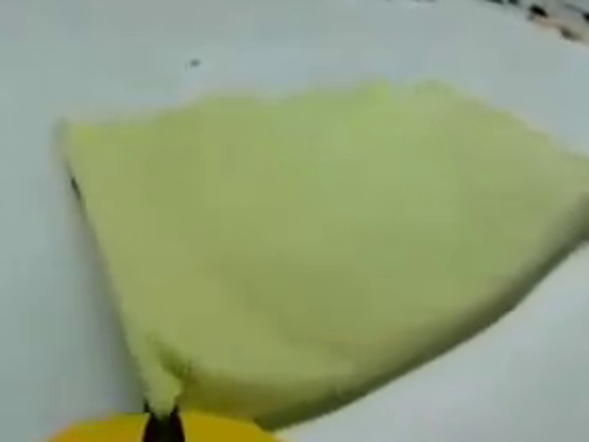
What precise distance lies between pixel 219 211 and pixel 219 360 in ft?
0.26

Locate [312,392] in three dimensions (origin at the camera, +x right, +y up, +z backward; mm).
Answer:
(8, -53, -134)

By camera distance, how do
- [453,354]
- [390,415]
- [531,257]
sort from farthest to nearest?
[531,257] > [453,354] > [390,415]

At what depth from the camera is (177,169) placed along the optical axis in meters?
0.21

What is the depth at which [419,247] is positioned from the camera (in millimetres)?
195

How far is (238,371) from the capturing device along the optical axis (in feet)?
0.42

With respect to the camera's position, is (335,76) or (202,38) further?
(202,38)

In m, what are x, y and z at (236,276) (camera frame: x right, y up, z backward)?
(-0.021, -0.020, -0.162)

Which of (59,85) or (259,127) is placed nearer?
(259,127)

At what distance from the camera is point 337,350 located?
5.66 inches

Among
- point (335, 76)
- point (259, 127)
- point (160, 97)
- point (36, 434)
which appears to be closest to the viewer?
point (36, 434)

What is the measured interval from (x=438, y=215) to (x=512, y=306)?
0.190 feet

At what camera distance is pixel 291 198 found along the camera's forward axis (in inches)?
8.22

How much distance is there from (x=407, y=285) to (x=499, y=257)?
0.06 meters

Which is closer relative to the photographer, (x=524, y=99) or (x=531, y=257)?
(x=531, y=257)

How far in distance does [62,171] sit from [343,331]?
174 millimetres

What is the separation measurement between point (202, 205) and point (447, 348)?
0.12 m

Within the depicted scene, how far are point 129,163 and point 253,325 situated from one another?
0.12 m

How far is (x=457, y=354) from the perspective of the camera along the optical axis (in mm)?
168

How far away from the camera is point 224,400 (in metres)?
0.12

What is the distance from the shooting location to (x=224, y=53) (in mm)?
414

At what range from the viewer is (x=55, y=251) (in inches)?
6.92

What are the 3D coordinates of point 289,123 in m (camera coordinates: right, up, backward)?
(-0.002, 0.060, -0.274)
